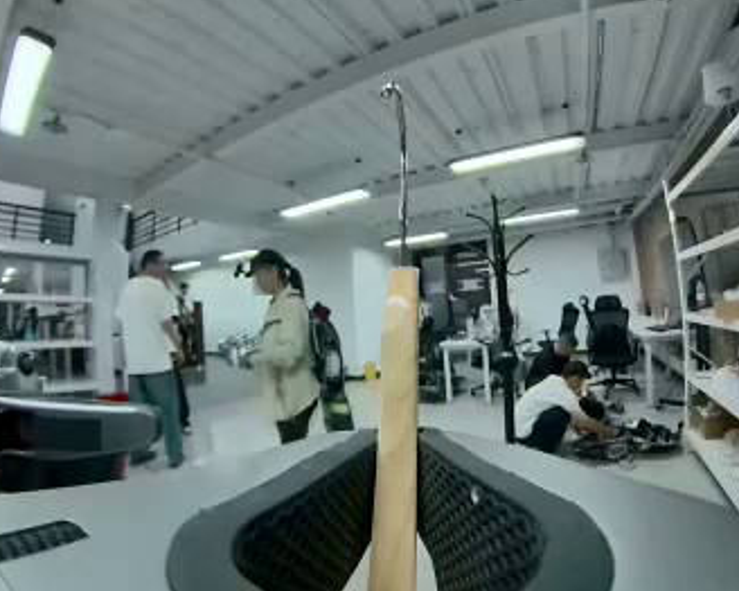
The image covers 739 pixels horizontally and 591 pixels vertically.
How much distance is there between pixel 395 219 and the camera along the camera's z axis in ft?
18.749

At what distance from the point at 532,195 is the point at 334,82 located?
410.6 centimetres

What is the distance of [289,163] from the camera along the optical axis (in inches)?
141.40

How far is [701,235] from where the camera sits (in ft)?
6.093

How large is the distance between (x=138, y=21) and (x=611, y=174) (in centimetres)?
547.9

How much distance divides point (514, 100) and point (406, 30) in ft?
4.035

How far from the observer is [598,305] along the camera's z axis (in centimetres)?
377.2

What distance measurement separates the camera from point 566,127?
2797 millimetres

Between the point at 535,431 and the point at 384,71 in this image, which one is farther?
the point at 535,431

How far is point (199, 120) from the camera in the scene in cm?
259.3

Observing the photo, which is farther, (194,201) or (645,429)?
(194,201)

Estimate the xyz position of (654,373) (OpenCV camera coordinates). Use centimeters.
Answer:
(383.2, 113.7, 369.5)

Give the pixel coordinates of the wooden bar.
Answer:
(388,504)

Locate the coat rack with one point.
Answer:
[501,274]

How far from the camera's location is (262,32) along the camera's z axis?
5.504 ft

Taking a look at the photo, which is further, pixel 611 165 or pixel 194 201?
pixel 194 201

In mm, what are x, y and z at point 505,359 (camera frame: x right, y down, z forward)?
(625, 304, 1485)

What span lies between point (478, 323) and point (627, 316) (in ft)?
6.423

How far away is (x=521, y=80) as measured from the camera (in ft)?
7.039
